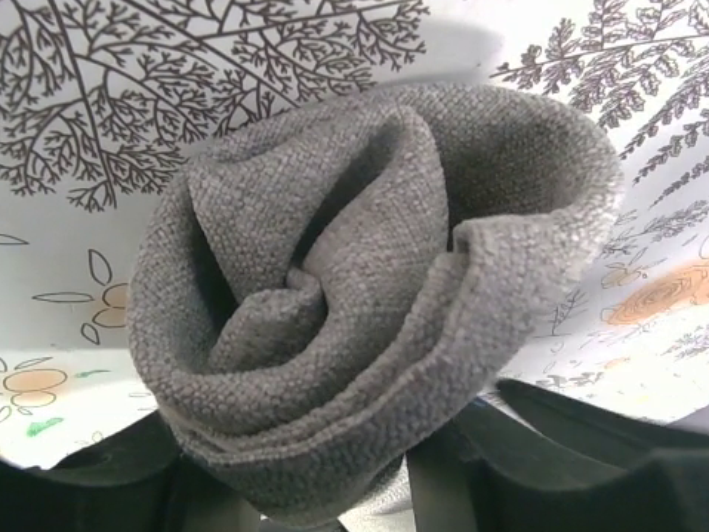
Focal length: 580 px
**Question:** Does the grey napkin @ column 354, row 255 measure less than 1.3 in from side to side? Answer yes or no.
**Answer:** no

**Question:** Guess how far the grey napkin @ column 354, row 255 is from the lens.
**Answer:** The grey napkin @ column 354, row 255 sits about 8.1 cm away.

